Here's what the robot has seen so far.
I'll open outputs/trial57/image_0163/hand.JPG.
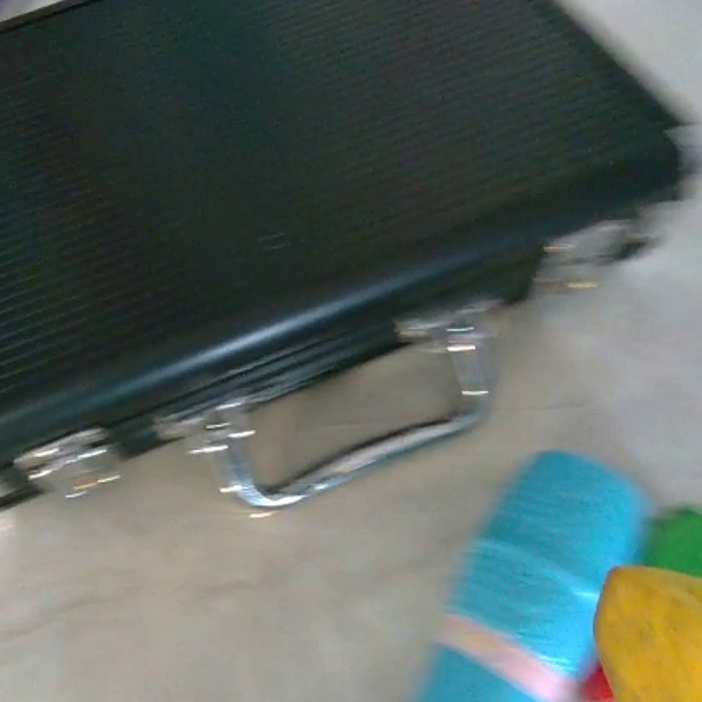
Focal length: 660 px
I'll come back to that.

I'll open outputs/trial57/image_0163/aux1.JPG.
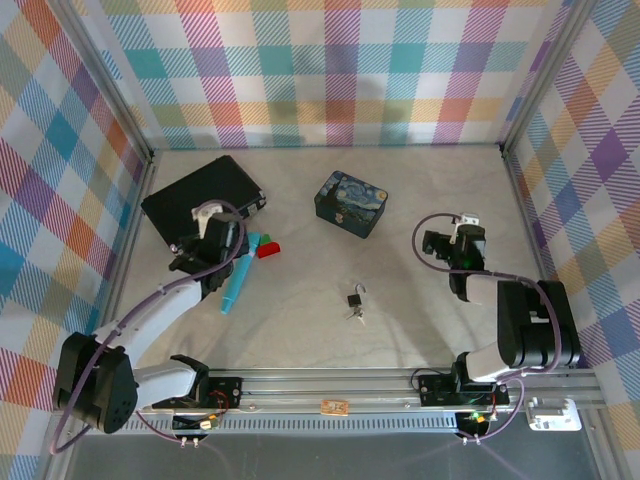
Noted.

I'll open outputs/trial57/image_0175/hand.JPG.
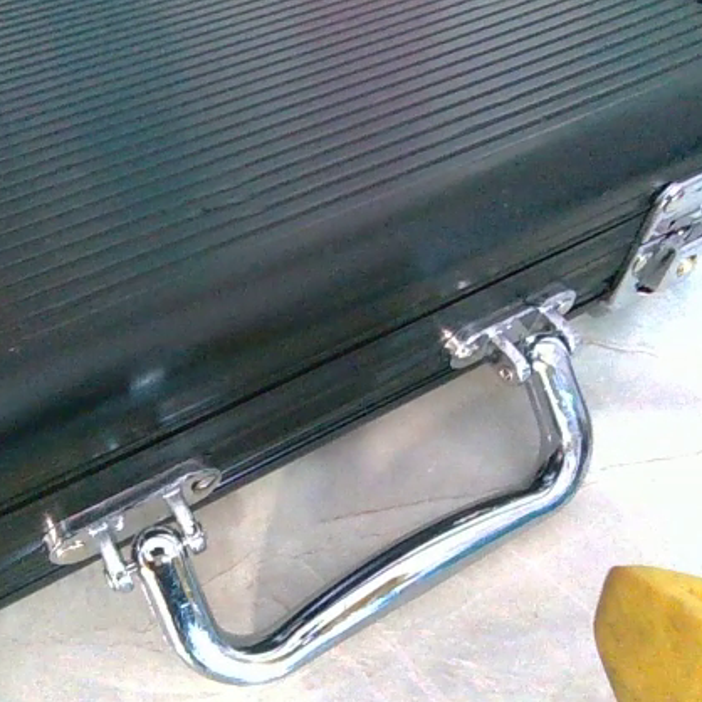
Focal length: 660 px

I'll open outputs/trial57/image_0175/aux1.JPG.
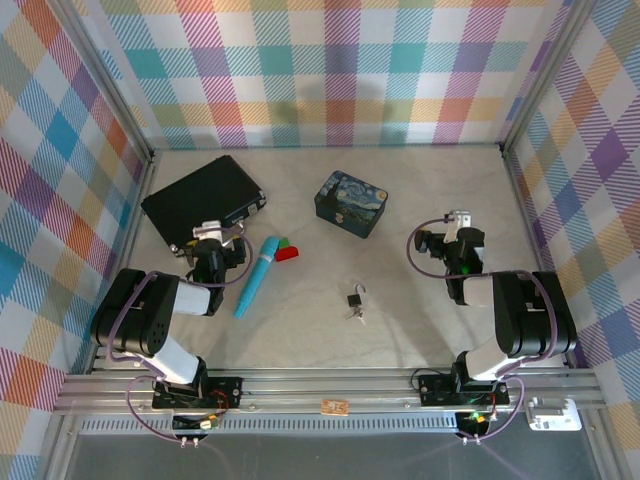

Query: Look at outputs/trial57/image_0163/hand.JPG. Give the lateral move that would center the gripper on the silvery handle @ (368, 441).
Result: right 1.6 inches
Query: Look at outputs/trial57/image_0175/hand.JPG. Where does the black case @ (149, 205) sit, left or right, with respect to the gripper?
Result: left
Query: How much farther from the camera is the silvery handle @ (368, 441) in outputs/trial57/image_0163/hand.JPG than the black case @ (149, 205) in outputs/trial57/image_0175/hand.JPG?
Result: 4.6 inches
